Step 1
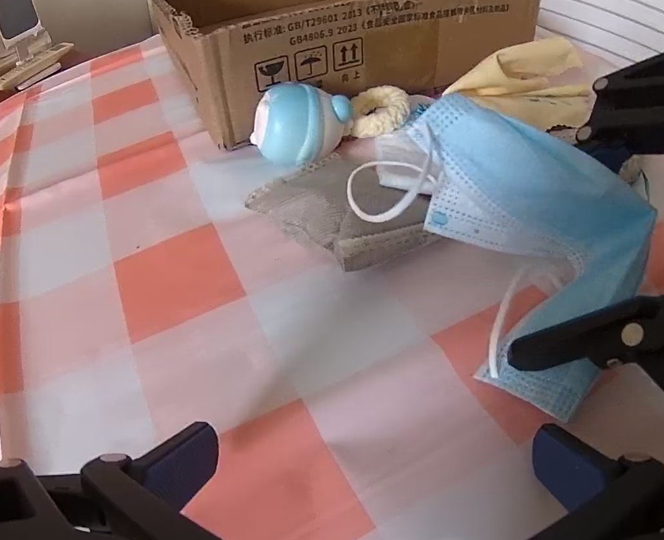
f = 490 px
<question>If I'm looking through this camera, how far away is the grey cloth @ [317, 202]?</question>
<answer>21.0 centimeters</answer>
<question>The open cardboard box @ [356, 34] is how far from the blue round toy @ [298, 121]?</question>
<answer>7.4 centimeters</answer>
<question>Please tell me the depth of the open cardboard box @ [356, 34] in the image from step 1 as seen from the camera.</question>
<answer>25.8 centimeters</answer>
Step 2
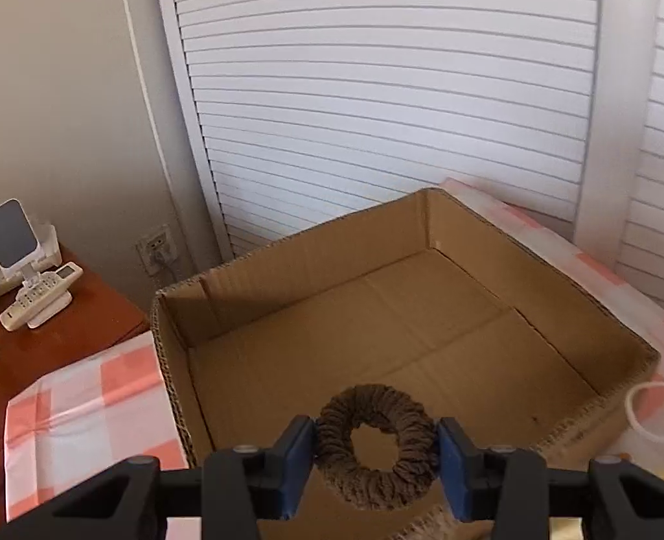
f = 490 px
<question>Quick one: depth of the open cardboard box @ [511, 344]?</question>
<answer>31.8 centimeters</answer>
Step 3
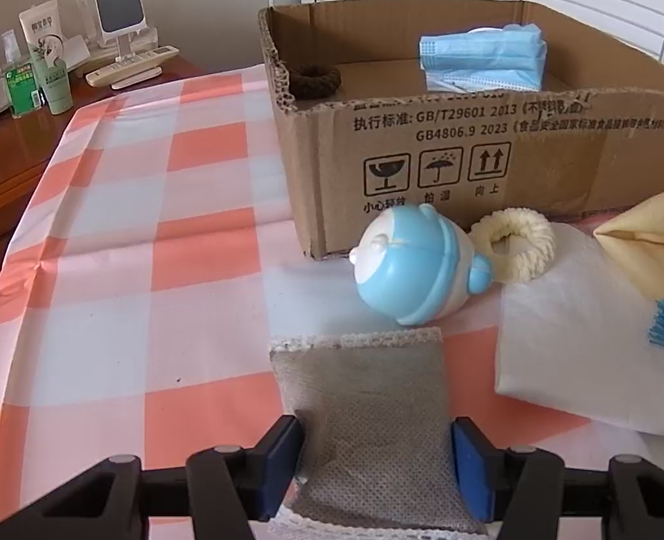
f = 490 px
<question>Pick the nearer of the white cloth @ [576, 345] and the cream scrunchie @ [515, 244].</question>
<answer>the white cloth</answer>
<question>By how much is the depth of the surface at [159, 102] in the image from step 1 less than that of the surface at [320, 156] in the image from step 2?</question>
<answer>36.7 centimeters</answer>
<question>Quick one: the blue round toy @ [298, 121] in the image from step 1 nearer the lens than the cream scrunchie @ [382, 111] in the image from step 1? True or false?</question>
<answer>true</answer>
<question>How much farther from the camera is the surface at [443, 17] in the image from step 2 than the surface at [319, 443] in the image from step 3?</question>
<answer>32.4 centimeters</answer>
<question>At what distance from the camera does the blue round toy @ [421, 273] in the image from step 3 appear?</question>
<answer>17.0 centimeters</answer>
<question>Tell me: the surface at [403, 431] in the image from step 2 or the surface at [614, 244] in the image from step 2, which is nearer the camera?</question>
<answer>the surface at [403, 431] in the image from step 2</answer>
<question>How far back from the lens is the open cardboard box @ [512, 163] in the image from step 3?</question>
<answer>20.5 centimeters</answer>
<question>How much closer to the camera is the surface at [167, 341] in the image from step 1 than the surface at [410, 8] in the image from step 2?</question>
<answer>28.5 centimeters</answer>
